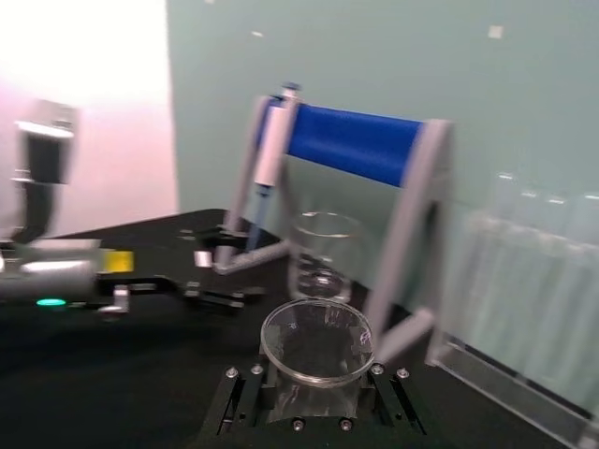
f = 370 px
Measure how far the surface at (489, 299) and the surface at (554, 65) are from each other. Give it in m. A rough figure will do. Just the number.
0.25
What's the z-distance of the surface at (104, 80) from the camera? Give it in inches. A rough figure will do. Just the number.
34
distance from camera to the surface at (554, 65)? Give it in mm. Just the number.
339
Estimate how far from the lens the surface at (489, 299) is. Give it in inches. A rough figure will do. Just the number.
17
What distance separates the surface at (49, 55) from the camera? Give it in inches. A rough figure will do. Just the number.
31
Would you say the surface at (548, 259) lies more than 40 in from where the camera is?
no
